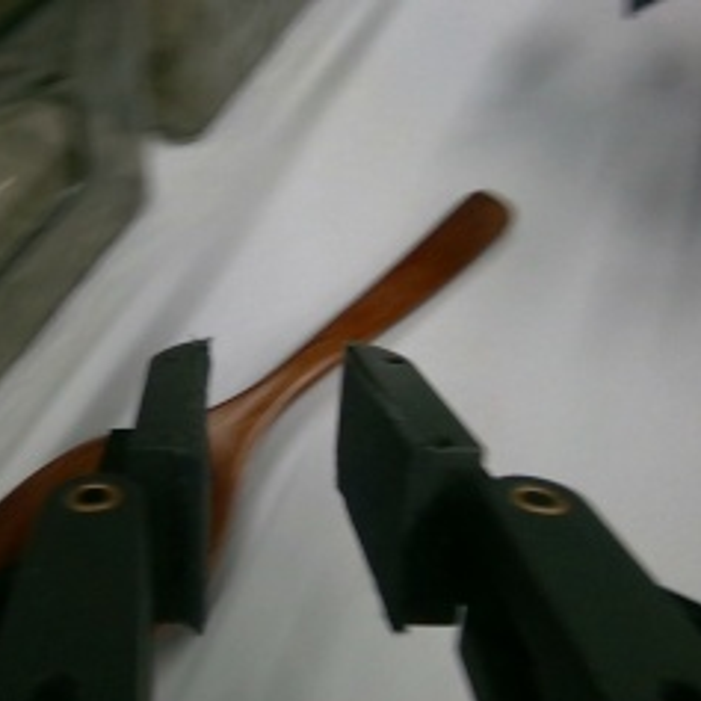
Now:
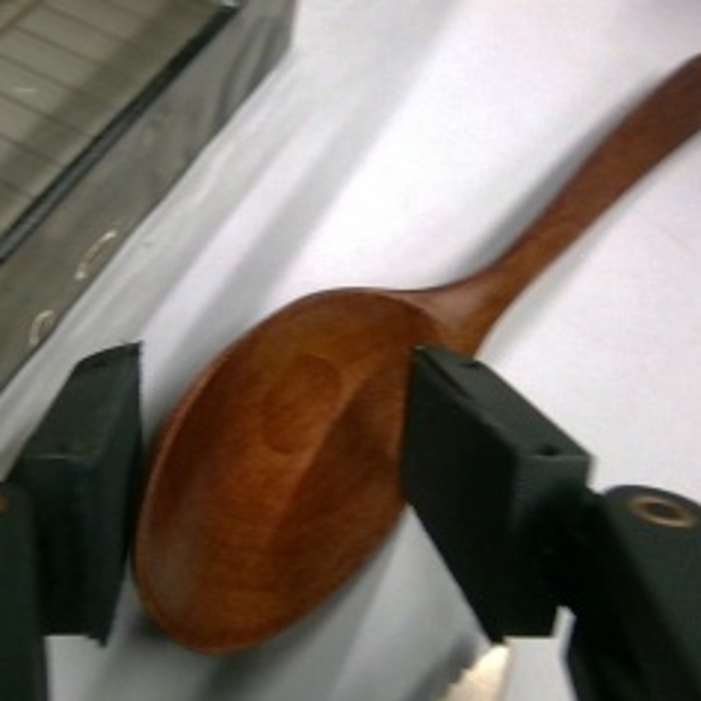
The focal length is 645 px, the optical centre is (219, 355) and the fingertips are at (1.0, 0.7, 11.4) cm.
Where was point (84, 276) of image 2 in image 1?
out of view
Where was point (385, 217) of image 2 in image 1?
[224, 338]
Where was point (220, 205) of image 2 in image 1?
[84, 343]
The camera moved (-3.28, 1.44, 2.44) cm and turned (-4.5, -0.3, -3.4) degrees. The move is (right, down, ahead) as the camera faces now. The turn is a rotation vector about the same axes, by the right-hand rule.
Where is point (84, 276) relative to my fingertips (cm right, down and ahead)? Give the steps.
In image 1: out of view, so can't triangulate
Estimated depth ≈ 12.0 cm
Right of the camera = (x − centre x) × depth ÷ focal length = (84 − 219) × 12.0 ÷ 645 = -2.5 cm
Down from the camera = (y − centre y) × depth ÷ focal length = (276 − 355) × 12.0 ÷ 645 = -1.5 cm
From the fingertips = (right, down, depth) − fingertips = (-2.5, -1.5, 12.0) − (1.0, 0.7, 11.4) = (-3.5, -2.2, 0.6) cm
Between the fingers? no
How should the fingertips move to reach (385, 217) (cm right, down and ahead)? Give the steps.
In image 1: (224, 338)
Lens distortion: small
Without the rotation = (224, 338) rotated by (4.5, 0.3, 3.4) degrees = (230, 288)
Disparity in x = 230 − 385 = -155 px
Pixels from centre = 230 − 219 = 11 px
Depth = (focal length × move right − pixels from centre × move ahead) ÷ disparity = (645 × (-3.28) − 11 × 2.44) ÷ (-155) = (-2115.6 − 26.84) ÷ (-155) = -2142.44 ÷ (-155) = 13.8 cm
Right of the camera = (x − centre x) × depth ÷ focal length = (385 − 219) × 13.8 ÷ 645 = 3.6 cm
Down from the camera = (y − centre y) × depth ÷ focal length = (217 − 355) × 13.8 ÷ 645 = -3.0 cm
From the fingertips = (right, down, depth) − fingertips = (3.6, -3.0, 13.8) − (1.0, 0.7, 11.4) = (2.6, -3.7, 2.4) cm
Between the fingers? no
